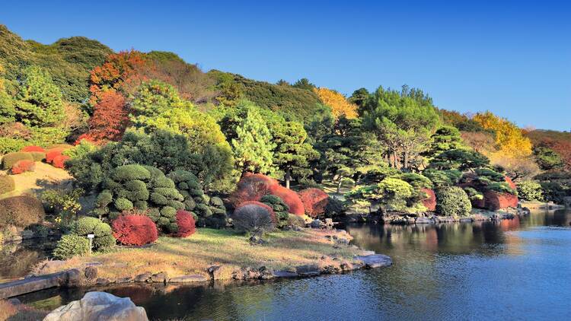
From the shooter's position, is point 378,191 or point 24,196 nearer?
point 24,196

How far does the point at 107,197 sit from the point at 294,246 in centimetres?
847

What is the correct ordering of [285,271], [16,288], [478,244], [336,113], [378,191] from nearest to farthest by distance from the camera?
[16,288]
[285,271]
[478,244]
[378,191]
[336,113]

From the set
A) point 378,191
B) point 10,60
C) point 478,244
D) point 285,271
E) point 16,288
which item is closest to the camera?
point 16,288

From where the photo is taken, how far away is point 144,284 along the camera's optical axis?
527 inches

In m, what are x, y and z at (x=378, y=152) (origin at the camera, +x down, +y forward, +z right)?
(-0.74, 38.47, 8.56)

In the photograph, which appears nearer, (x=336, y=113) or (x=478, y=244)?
(x=478, y=244)

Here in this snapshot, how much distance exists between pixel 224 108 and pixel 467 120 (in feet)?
155

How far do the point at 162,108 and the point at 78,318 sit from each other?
27280mm

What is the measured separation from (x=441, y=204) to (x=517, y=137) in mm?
36405

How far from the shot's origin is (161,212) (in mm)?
19375

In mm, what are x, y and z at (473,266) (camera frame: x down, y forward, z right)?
(4168, 16312, 7395)

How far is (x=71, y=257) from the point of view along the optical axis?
600 inches

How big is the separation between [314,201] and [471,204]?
1524 cm

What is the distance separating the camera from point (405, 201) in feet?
99.1

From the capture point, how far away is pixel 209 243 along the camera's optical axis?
1825 cm

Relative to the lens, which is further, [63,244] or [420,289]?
[63,244]

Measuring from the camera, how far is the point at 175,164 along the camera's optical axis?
79.6 feet

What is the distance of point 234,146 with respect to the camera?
3275cm

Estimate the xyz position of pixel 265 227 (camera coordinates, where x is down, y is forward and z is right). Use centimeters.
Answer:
(329, 2031, -99)

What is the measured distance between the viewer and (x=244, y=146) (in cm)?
3284

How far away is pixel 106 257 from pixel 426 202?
24.3m

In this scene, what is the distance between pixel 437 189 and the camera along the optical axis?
114 feet
